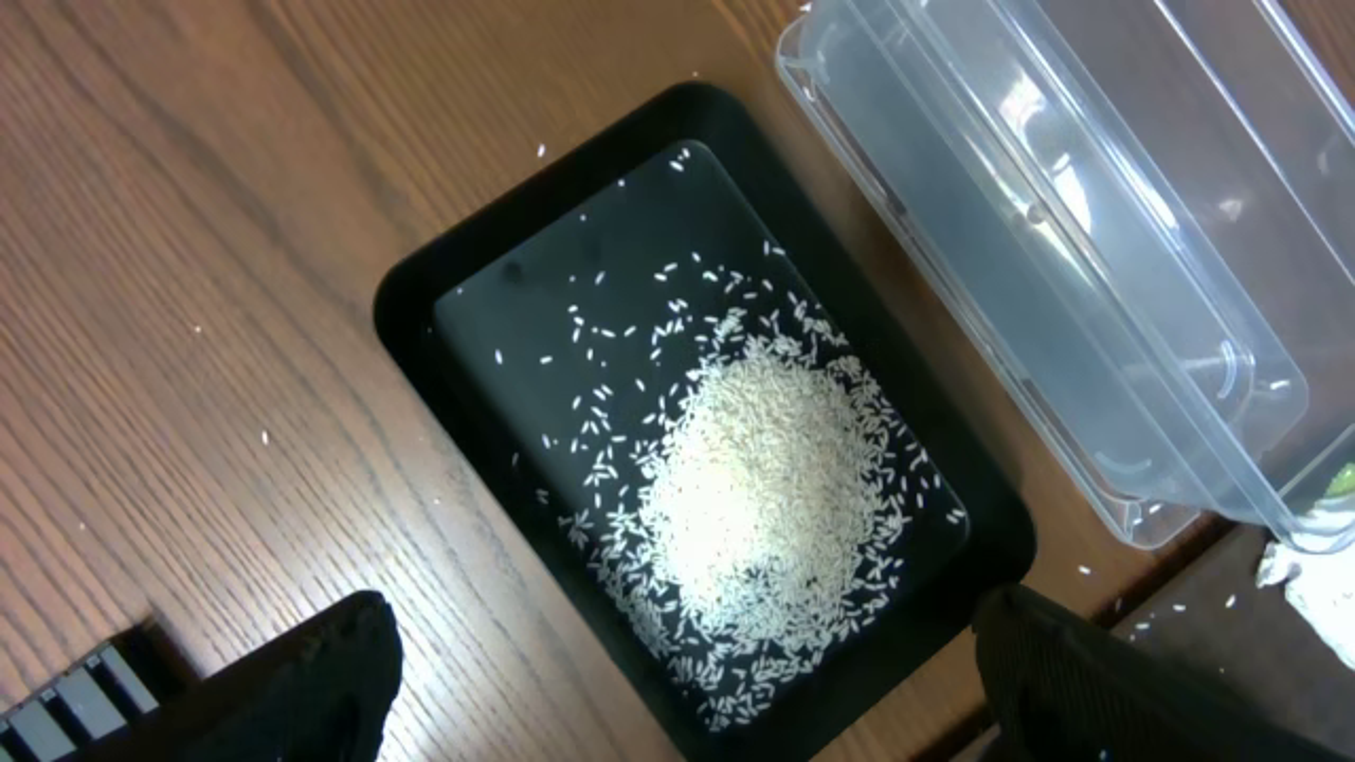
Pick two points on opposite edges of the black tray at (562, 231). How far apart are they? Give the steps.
Physical size ≈ 28.7 cm
Opposite edges: (530, 180), (894, 685)
Apparent size = sqrt((894 - 530)^2 + (685 - 180)^2) = 623 px
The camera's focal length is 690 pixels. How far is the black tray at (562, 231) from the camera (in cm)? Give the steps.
Depth = focal length * physical size / apparent size = 690 * 28.7 / 623 = 31.8 cm
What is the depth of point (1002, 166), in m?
0.27
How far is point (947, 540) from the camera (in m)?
0.34
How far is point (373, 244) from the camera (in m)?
0.32
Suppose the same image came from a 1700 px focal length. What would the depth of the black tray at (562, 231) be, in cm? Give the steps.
Depth = focal length * physical size / apparent size = 1700 * 28.7 / 623 = 78.3 cm
